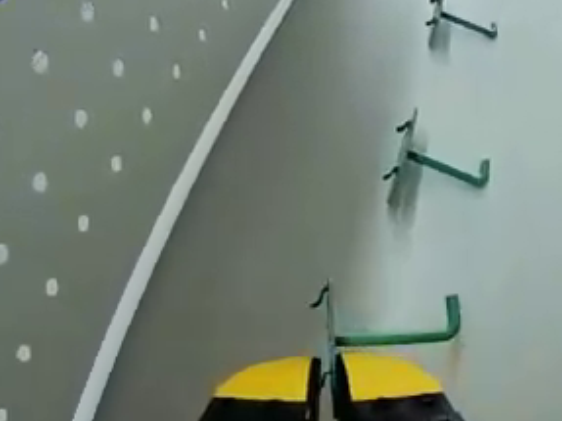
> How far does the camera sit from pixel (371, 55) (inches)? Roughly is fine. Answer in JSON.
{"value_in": 9}
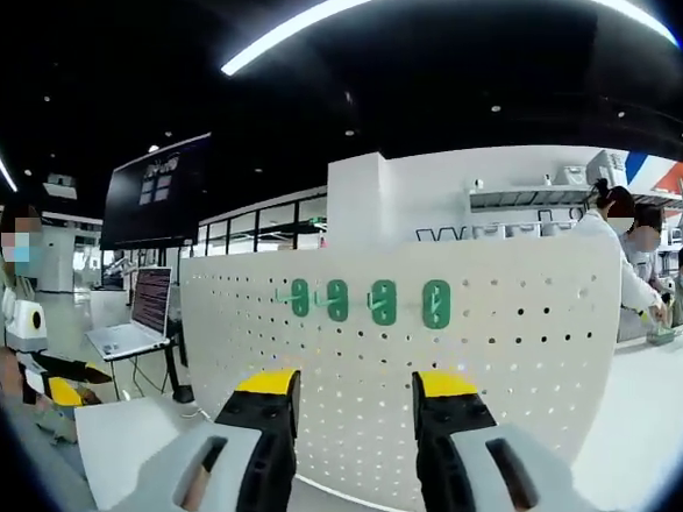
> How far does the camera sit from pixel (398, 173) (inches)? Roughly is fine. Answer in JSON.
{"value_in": 114}
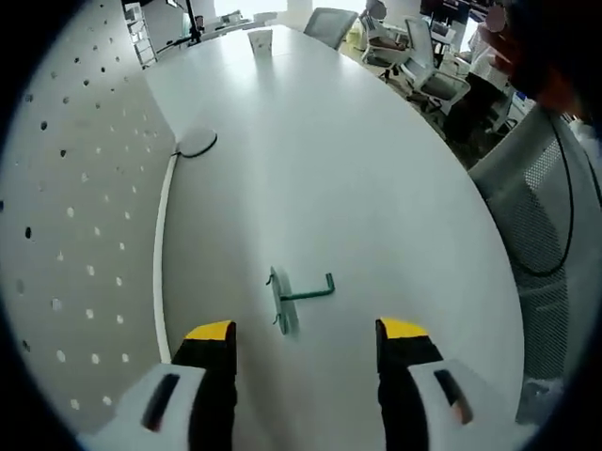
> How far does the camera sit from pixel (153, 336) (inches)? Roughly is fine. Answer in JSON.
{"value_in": 4}
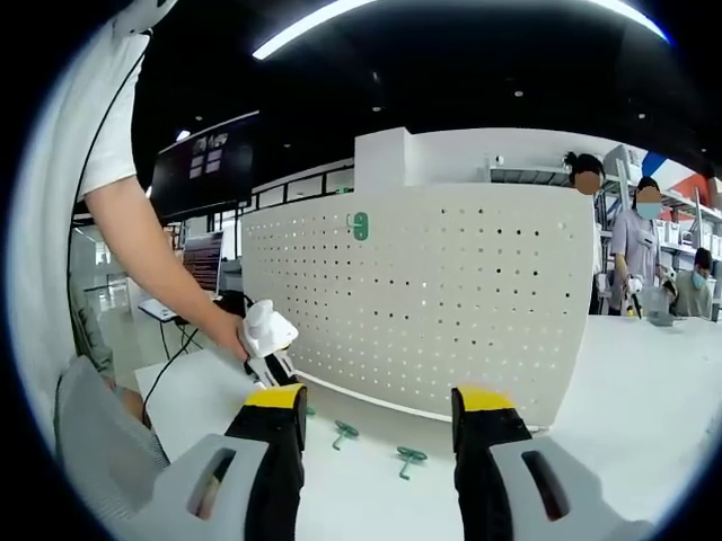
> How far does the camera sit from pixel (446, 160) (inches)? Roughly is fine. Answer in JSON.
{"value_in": 102}
